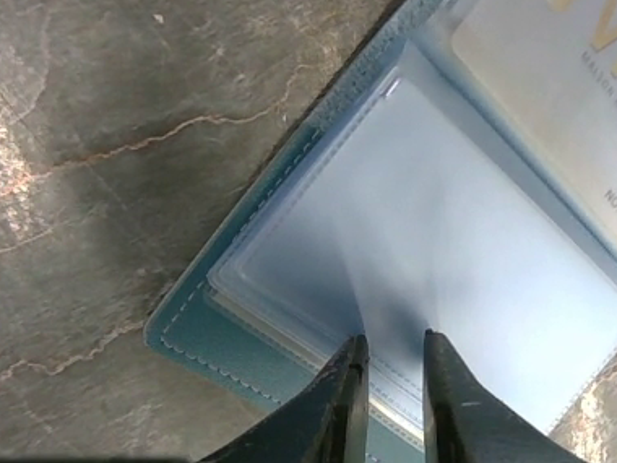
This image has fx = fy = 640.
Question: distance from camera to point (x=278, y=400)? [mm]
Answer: Roughly 151 mm

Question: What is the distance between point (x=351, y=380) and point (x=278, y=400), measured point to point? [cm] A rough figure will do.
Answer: Roughly 4 cm

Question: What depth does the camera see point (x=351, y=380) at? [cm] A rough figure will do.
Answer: Roughly 11 cm

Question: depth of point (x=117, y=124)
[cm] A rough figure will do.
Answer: Roughly 13 cm

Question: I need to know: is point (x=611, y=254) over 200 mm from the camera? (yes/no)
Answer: No

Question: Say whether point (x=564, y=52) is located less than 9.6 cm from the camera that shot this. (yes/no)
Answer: No

